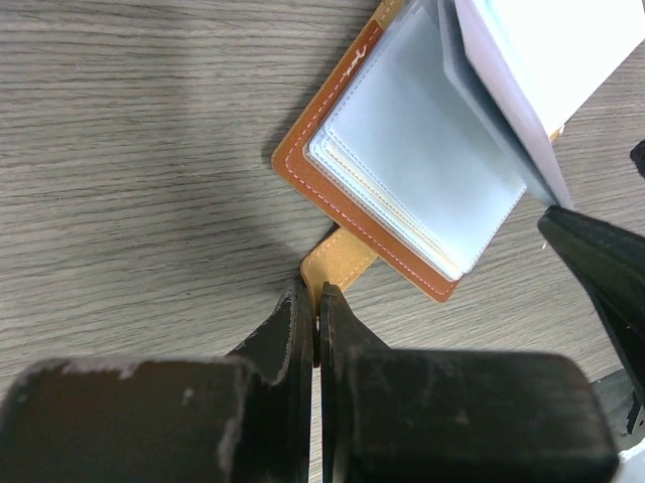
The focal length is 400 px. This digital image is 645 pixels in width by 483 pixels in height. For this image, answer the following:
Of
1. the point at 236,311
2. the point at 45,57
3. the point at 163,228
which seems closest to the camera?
the point at 45,57

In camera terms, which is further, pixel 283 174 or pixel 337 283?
pixel 337 283

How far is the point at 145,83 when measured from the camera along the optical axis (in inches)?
4.27

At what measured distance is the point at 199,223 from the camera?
12.8 cm

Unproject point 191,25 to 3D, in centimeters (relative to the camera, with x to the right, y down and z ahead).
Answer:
(-3.6, -6.0, 10.9)

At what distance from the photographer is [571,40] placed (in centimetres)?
15.9

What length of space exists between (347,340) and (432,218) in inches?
3.32

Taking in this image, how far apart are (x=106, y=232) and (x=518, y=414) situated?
0.119 meters

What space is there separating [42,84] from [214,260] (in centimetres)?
6.7

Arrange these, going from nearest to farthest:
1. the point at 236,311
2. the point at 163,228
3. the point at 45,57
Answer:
the point at 45,57 < the point at 163,228 < the point at 236,311

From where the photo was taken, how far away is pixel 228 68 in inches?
4.57

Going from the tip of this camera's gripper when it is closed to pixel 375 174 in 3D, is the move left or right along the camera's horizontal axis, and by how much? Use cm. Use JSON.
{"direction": "right", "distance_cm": 2.2}

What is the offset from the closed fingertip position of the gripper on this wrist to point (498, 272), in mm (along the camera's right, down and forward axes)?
(93, -4, 53)

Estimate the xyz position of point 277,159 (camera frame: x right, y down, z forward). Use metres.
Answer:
(-0.015, -0.027, 0.128)

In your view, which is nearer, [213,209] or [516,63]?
[213,209]

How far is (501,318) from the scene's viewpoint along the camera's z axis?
21.7 cm

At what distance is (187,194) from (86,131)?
0.104 ft

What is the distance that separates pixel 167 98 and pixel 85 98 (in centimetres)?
2.1

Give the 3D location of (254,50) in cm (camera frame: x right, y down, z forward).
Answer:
(-2.1, -5.8, 11.8)

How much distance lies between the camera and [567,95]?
0.548 feet

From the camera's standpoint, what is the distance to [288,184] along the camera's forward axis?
0.137m

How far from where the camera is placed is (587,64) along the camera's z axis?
0.544 feet

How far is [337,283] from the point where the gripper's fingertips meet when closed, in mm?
11

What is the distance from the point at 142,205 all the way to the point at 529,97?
15.2 cm

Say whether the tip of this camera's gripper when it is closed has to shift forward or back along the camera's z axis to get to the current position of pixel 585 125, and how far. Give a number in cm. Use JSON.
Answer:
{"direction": "forward", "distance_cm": 4.3}

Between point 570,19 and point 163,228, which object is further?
point 570,19

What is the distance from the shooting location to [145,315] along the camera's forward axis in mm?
130
